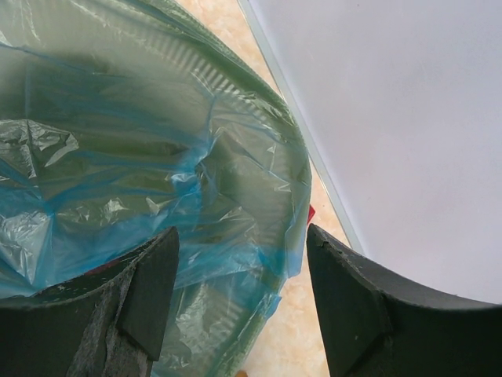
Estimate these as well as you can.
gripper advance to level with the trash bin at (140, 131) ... 6.3 cm
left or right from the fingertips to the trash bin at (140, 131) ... left
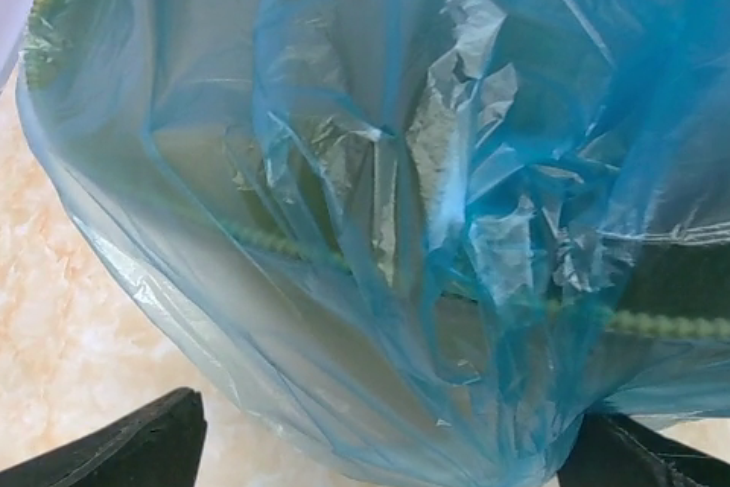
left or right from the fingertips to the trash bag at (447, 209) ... right
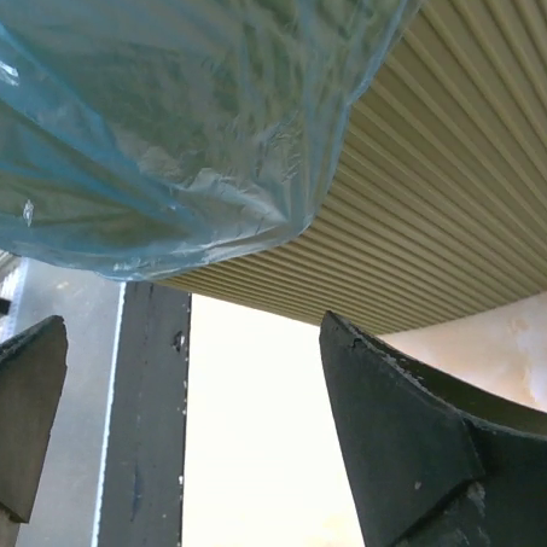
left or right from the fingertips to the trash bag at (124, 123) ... left
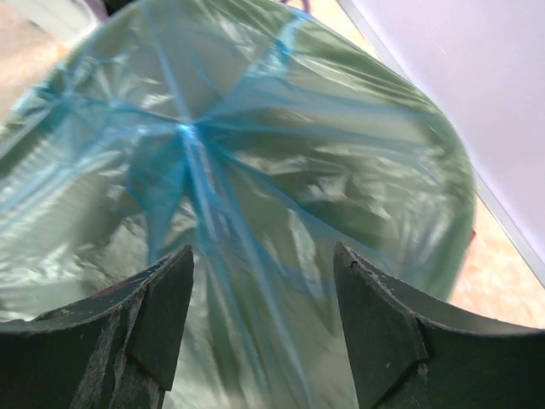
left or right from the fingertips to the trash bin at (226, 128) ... left
